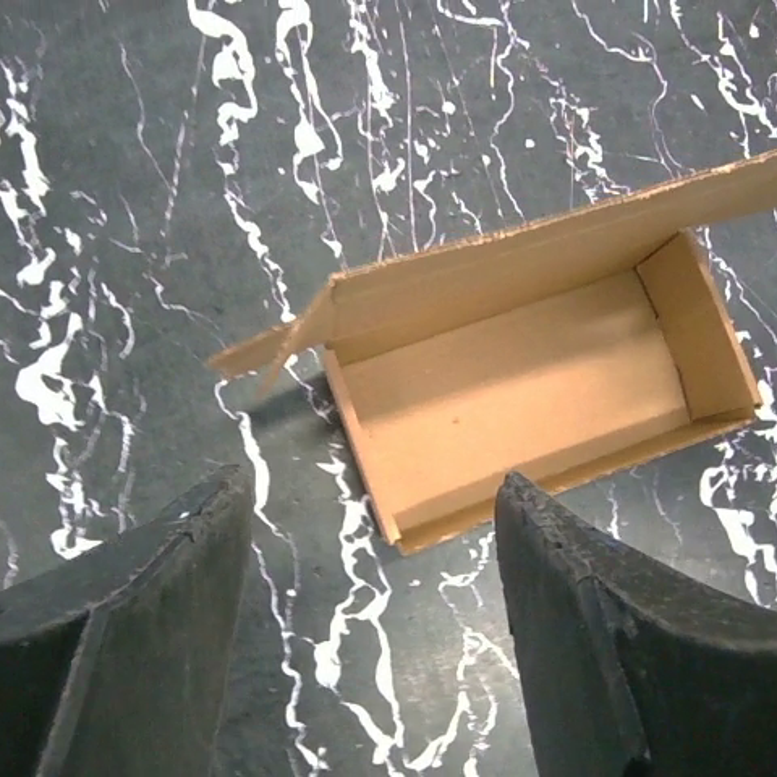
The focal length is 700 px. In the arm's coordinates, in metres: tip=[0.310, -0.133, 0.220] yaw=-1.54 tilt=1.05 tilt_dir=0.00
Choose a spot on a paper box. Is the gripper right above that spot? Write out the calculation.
Paper box: pixel (536, 397)
Spot straight below the gripper: (349, 501)
Gap right in the image ≈ 0.096 m
Gap up in the image ≈ 0.054 m
Image right, in the arm's axes = (cos(yaw), sin(yaw)) = (cos(-1.54), sin(-1.54)) = (0.031, -1.000)
Image up, in the arm's axes = (-sin(yaw), cos(yaw)) = (1.000, 0.031)
Move = gap right * image right + gap up * image up = 0.096 * (0.031, -1.000) + 0.054 * (1.000, 0.031) = (0.057, -0.094) m
Target = tip + move = (0.310, -0.133) + (0.057, -0.094) = (0.367, -0.227) m
Length of the move = sqrt(0.057^2 + (-0.094)^2) = 0.110 m
Lined up (within 0.02 m)? 0.110 >= 0.02, so no
